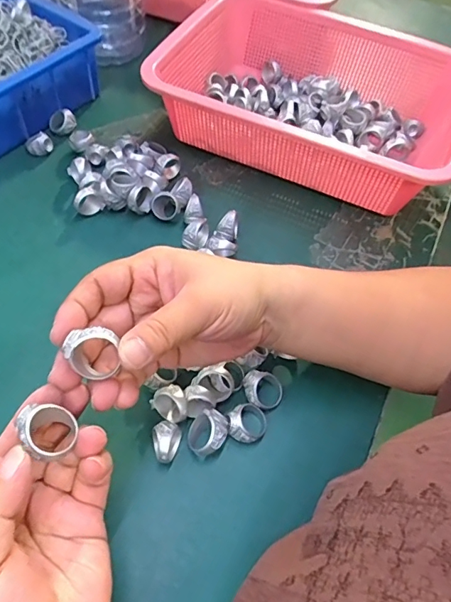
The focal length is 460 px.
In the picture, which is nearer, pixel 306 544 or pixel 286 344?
pixel 306 544

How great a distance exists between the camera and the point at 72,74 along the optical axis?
461 millimetres

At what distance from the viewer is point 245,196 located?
449 millimetres

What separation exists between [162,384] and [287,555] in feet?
0.435

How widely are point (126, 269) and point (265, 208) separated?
223 mm

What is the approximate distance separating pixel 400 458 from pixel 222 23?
0.484 metres

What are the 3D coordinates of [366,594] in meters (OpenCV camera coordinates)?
(0.058, 0.120, 0.190)

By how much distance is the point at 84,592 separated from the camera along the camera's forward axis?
20.8cm

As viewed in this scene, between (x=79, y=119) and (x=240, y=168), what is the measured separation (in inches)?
7.51

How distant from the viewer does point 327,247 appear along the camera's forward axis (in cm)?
42.3

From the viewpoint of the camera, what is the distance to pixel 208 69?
1.657ft

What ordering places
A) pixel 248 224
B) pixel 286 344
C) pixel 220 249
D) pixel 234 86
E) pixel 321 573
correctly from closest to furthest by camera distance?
pixel 321 573, pixel 286 344, pixel 220 249, pixel 248 224, pixel 234 86

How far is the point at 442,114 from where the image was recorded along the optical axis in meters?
0.488

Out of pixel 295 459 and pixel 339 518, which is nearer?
pixel 339 518

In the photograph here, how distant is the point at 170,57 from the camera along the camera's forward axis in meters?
0.441

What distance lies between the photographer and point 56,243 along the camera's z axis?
15.91 inches

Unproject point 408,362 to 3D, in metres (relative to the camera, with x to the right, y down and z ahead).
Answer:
(0.124, 0.041, 0.312)

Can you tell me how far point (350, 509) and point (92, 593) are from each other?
129 millimetres

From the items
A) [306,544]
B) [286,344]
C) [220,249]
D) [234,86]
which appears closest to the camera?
[306,544]

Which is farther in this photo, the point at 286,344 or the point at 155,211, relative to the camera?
the point at 155,211

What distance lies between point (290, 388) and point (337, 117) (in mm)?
299

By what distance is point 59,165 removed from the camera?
451 millimetres

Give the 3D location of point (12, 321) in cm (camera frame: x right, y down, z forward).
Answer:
(-16.8, 1.6, 35.7)
